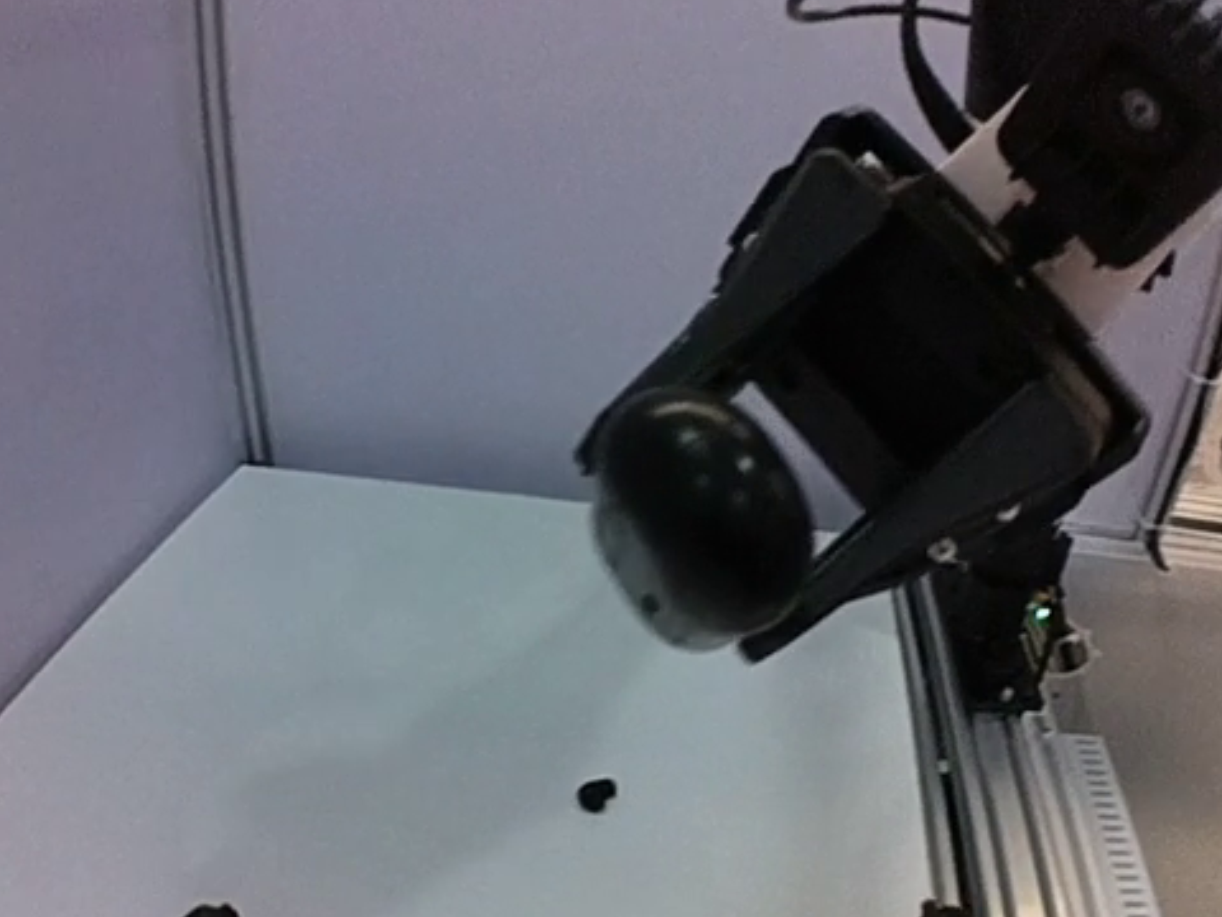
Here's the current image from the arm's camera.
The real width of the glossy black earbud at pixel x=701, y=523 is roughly 30 millimeters.
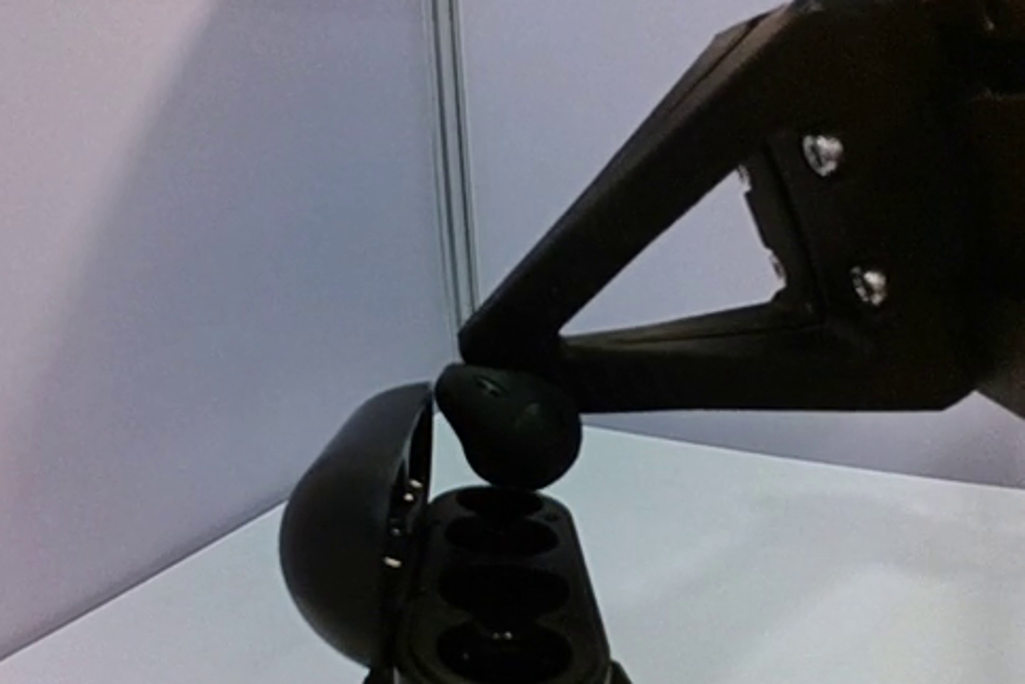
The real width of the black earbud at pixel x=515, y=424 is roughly 21 millimeters.
